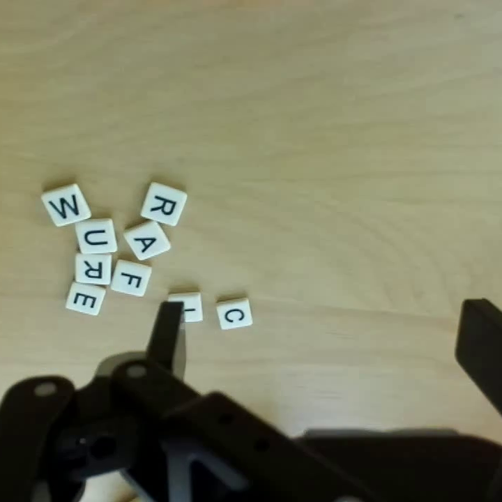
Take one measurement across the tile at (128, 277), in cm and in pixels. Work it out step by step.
Actual size ≈ 1.9 cm
Edge pixels: (113, 273), (147, 283)
Size in pixels = √((147 - 113)² + (283 - 273)²) = 35 px
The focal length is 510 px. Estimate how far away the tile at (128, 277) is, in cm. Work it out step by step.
Depth = focal length · actual size / size in pixels = 510 · 1.9 / 35 = 27.7 cm
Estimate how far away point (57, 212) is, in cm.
25.2
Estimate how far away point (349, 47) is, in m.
0.223
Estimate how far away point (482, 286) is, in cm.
30.4
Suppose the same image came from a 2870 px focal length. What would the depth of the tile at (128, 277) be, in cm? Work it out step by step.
Depth = focal length · actual size / size in pixels = 2870 · 1.9 / 35 = 155.8 cm
